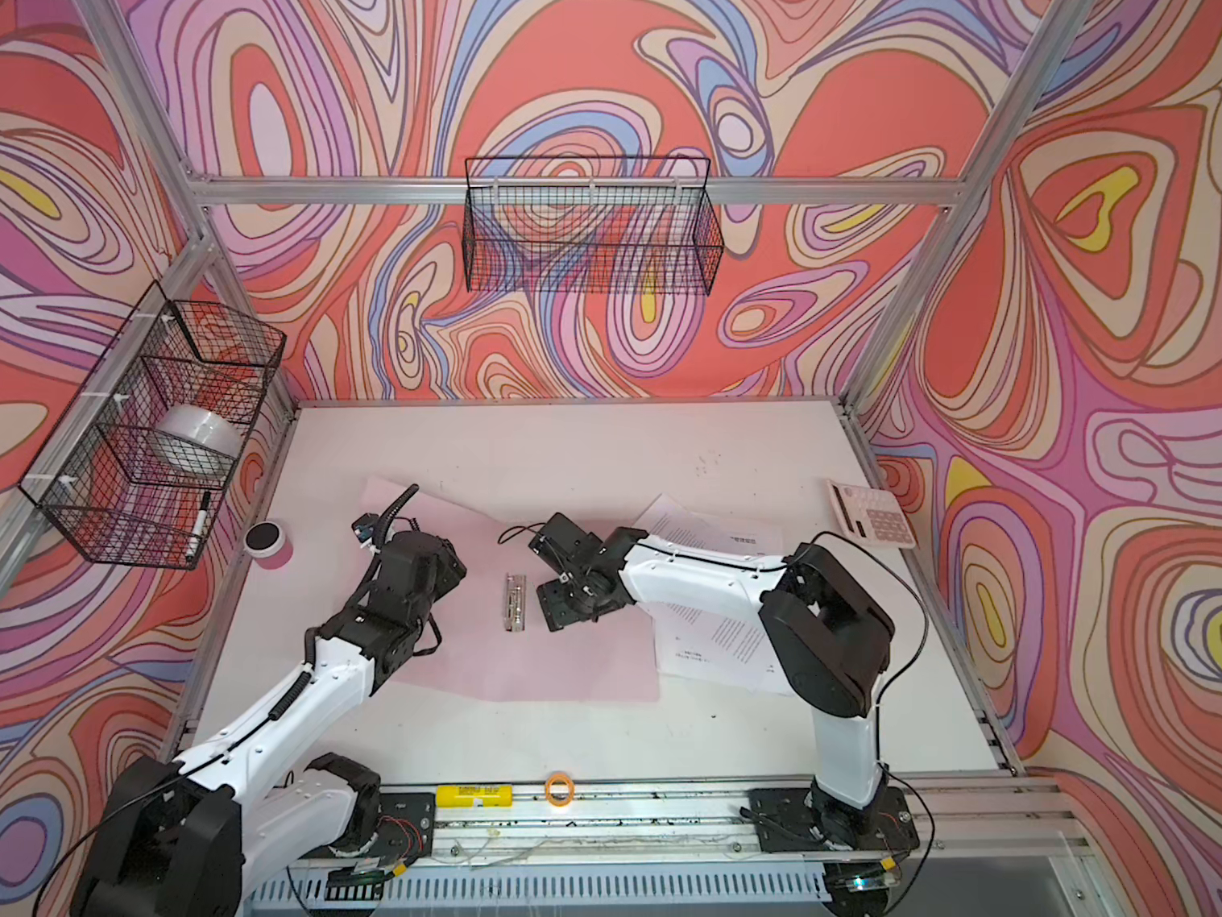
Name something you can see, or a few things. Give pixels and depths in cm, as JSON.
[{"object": "white tape roll", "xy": [198, 427], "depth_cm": 73.4}, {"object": "pink tape roll", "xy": [263, 540], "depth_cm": 95.7}, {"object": "orange ring", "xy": [564, 778], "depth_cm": 77.5}]
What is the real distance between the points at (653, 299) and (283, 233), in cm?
65.7
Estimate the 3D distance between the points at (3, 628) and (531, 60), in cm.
93.2
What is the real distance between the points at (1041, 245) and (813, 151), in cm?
33.9
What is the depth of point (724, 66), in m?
0.832
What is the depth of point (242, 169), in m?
0.909
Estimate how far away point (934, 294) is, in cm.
103.2
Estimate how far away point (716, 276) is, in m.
0.844
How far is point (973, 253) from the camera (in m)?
0.943
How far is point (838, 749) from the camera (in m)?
0.592
